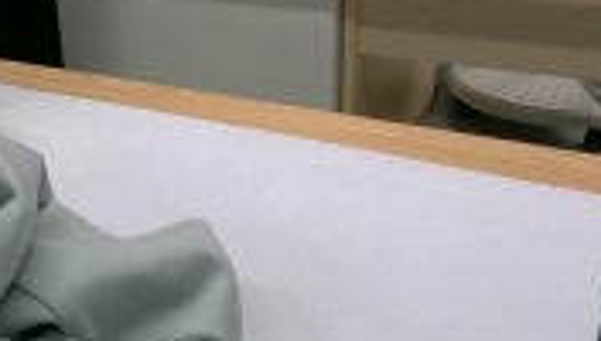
I need the actual distance from the garment at x=1, y=257 to the spot at x=274, y=97, not the on-screen one. Round it. Say it as you would aloud.
one hundred forty-three centimetres

I need the actual distance from the spot at x=192, y=185 to the spot at x=240, y=121, not the on-screen one. Round it. Say it as you would aloud.
fifteen centimetres

I need the actual distance from the spot at x=155, y=274 to the spot at x=428, y=264, not the on-screen one. Round it. Say it as you would aloud.
fifteen centimetres

I need the actual distance from the spot at x=329, y=196 to the spot at x=264, y=73, not the on-screen one. Round it. Say it as you would aloud.
one hundred twenty-four centimetres

What's the z-distance of the garment at x=1, y=257 from the camera? Round it. Say it as you would aloud.
twenty-one centimetres

depth from camera for the spot at x=155, y=274
Round it. Say it as you would aloud.
twenty-four centimetres

The spot at x=428, y=264 is how far from the camera? Round it. Say it as you would aloud.
thirty-five centimetres

What is the depth value of the spot at x=192, y=185? Round it. Say it as you would aloud.
forty-two centimetres

